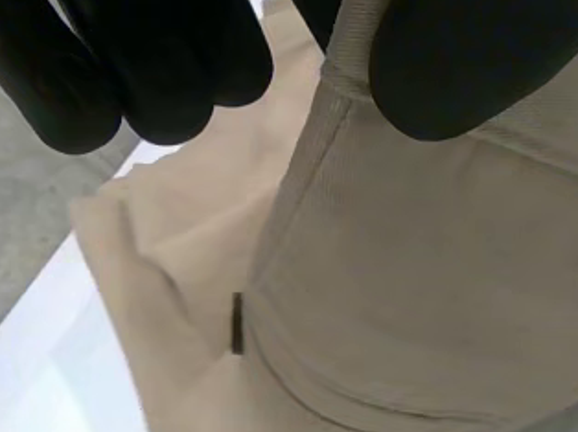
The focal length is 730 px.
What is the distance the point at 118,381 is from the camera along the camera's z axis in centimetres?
40.6

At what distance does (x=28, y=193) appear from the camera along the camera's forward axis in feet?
2.119

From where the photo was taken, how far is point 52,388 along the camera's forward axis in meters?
0.442

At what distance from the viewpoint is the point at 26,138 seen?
0.639m

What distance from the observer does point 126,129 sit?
687 mm

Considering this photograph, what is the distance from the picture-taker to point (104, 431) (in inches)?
15.23

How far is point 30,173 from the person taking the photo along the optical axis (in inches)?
25.40
